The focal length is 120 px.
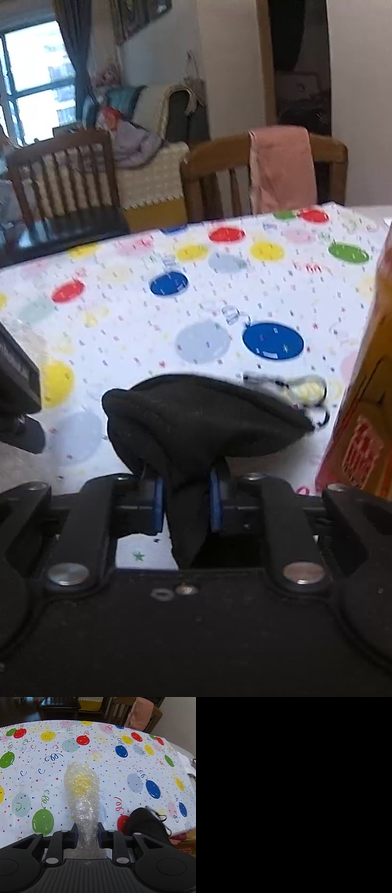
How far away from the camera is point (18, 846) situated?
0.209ft

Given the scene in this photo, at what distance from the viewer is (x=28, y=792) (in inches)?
7.81

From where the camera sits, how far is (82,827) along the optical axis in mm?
119

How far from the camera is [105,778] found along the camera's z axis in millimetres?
252

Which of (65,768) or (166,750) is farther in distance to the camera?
(166,750)

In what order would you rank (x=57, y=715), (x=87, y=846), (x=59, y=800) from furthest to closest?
(x=57, y=715) > (x=59, y=800) > (x=87, y=846)

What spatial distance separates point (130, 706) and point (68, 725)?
2.074ft

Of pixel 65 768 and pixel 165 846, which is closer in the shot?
pixel 165 846

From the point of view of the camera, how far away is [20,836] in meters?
0.162

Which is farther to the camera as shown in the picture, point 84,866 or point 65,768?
point 65,768

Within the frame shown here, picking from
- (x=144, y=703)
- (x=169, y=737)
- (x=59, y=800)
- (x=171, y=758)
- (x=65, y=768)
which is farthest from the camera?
(x=169, y=737)

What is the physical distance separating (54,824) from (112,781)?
0.145 metres

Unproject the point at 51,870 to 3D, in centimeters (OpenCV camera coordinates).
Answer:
(-2.2, 3.7, 4.8)

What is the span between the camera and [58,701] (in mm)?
961

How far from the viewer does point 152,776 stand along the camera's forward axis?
0.297 meters

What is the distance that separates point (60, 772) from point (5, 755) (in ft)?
0.516

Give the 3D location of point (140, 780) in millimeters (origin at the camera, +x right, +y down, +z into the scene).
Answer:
(102, -35, 277)

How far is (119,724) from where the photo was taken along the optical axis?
77.1cm

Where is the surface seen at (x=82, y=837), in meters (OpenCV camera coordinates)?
(-0.016, 0.043, 0.115)

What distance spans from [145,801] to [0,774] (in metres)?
0.328

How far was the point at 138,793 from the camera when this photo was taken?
25.8cm

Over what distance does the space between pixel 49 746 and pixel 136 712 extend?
74.4 centimetres

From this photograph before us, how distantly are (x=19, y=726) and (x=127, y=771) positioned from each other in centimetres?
34.1
